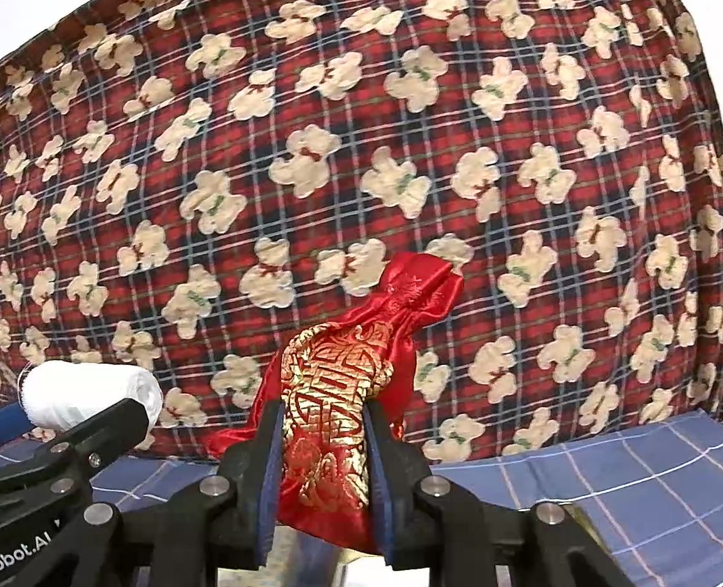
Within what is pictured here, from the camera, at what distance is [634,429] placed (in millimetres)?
414

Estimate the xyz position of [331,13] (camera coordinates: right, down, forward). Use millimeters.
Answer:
(-26, -351, 388)

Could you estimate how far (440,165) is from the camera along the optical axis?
396 mm

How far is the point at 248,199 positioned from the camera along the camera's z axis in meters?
0.390

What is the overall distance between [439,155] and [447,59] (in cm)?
11.8

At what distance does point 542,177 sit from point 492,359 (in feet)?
0.718

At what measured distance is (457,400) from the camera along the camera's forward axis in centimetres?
43.5

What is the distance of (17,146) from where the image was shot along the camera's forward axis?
16.15 inches

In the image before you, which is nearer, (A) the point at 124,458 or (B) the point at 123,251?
(B) the point at 123,251

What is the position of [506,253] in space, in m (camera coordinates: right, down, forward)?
(0.164, -0.046, 0.413)

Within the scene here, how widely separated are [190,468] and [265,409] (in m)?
0.427

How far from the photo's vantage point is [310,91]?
0.375 metres

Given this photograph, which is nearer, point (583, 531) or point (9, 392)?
point (583, 531)

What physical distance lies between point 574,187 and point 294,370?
0.420 meters

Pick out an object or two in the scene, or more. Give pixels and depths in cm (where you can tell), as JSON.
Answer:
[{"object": "blue checked cloth", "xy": [659, 483]}, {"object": "red-and-gold satin pouch", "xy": [339, 401], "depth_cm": 10.8}]

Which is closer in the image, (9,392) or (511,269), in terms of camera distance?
(511,269)

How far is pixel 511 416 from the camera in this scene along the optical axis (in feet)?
1.425

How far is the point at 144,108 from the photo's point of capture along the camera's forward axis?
1.325 ft
